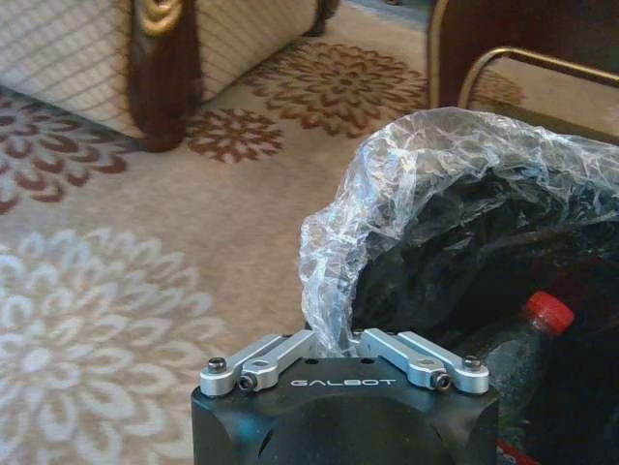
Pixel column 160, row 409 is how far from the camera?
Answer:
Depth: 45.4 cm.
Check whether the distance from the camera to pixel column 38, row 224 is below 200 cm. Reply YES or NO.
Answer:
YES
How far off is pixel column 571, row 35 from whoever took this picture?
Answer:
It's about 49.7 cm away.
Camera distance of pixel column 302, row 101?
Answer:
Somewhere near 101.4 cm.
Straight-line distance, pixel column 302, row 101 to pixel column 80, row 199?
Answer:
59.3 cm
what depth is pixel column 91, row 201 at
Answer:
Estimated at 66.8 cm.
